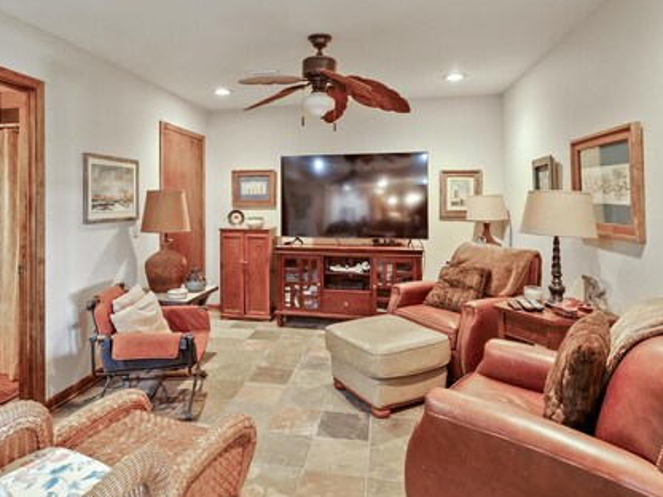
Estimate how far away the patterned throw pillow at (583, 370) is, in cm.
142.1
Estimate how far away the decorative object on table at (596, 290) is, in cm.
248.2
